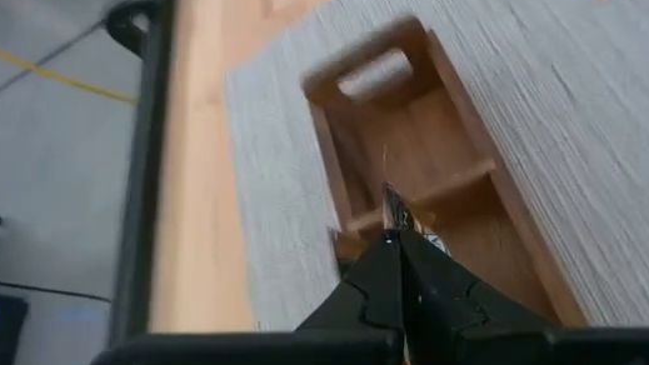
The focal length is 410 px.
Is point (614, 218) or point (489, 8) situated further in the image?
point (489, 8)

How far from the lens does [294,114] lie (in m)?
0.298

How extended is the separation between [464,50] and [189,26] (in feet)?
0.966

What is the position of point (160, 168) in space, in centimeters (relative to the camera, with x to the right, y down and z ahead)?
(-14.0, -1.3, 35.9)

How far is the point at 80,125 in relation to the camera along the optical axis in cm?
230.4

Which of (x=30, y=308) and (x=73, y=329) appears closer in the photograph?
(x=73, y=329)

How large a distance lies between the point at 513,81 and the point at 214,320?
23.8 centimetres

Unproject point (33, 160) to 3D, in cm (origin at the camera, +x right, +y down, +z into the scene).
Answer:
(-167.7, -12.8, 244.5)

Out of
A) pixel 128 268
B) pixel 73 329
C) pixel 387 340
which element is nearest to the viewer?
pixel 387 340

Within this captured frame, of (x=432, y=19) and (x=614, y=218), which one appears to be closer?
(x=614, y=218)

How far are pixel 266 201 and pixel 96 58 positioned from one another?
2.663 meters

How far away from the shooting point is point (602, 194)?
0.178 meters

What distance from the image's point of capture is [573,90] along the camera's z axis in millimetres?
199

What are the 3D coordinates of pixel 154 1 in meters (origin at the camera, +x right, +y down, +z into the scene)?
(-0.177, -0.189, 0.430)

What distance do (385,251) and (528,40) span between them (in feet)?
0.635

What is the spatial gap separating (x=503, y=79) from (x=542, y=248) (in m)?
0.115

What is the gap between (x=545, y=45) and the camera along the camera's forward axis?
0.705 feet

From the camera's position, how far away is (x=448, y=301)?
0.216 ft

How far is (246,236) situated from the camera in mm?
283

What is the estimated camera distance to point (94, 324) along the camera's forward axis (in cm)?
169.3

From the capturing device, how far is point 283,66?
12.68 inches

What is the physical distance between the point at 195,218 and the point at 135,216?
55 mm

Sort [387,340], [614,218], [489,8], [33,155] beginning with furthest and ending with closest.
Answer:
[33,155] → [489,8] → [614,218] → [387,340]
